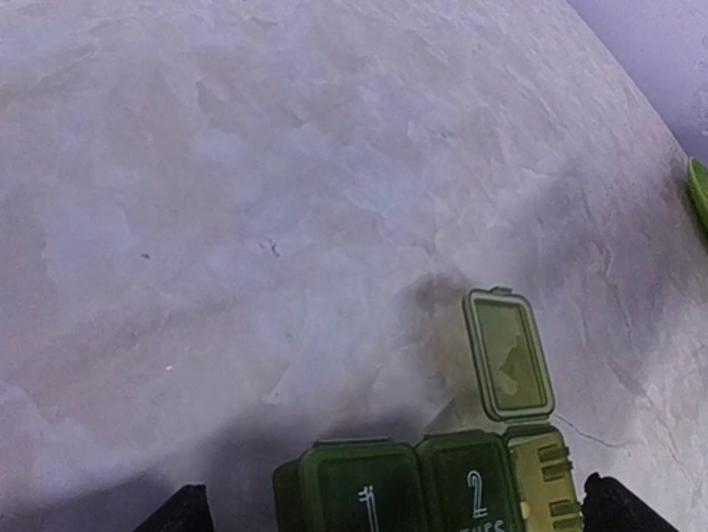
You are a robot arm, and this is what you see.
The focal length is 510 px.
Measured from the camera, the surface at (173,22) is 0.163 meters away.
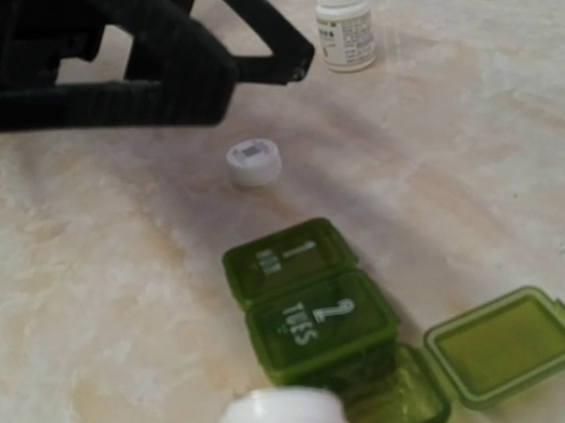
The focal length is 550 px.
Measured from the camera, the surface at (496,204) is 0.216 meters away.
